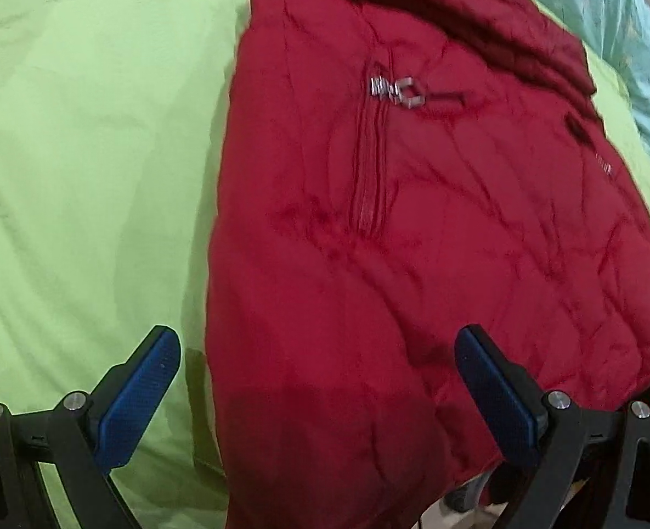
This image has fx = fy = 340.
How far away from the viewer does pixel (447, 55) sit in centimeters? Roughly is fine. Digits only. 22
Distance of the green bedsheet at (59, 146) relative to pixel (331, 379) in centimeters? Roughly is fine. Digits only. 17
Give a pixel on a red padded jacket, and its distance along the optical axis in centimeters. (389, 224), 14 centimeters
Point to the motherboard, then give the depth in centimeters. Not found.
